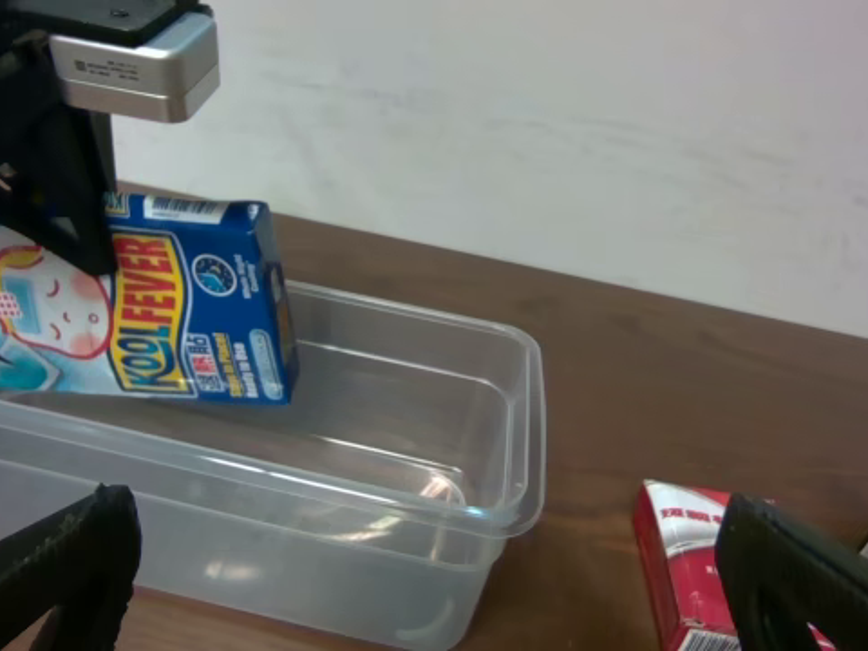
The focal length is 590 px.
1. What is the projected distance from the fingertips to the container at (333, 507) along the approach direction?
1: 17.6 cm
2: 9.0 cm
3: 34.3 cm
2
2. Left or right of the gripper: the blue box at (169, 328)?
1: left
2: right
1
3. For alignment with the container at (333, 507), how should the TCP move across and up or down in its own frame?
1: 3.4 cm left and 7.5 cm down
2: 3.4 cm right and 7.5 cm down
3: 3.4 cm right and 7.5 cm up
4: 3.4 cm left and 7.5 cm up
1
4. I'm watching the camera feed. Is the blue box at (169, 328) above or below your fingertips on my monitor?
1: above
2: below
1
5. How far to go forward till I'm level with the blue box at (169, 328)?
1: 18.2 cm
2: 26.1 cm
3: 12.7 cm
1
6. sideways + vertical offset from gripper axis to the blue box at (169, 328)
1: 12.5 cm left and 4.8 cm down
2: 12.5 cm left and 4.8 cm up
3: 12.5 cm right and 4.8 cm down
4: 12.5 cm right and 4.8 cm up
1
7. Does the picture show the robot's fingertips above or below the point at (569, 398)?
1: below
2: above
1
